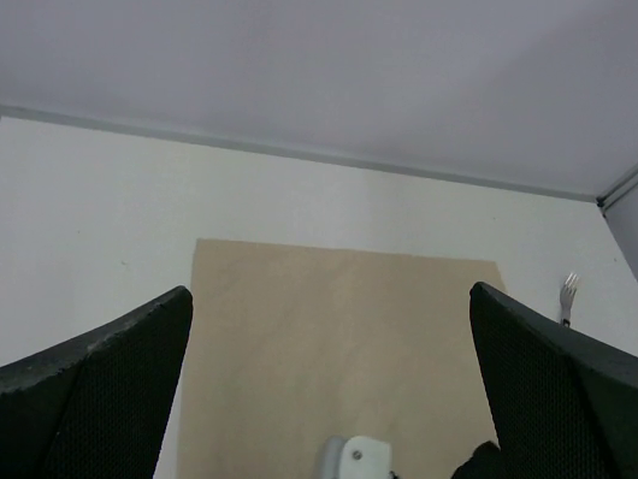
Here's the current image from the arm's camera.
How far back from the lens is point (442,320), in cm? Around 70.5 centimetres
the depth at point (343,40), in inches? Around 26.0 inches
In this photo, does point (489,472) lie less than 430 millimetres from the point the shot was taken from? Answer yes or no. Yes
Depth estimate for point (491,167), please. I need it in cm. Around 92.1 centimetres
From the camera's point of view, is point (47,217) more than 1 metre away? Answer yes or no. No
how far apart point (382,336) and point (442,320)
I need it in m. Around 0.107 metres
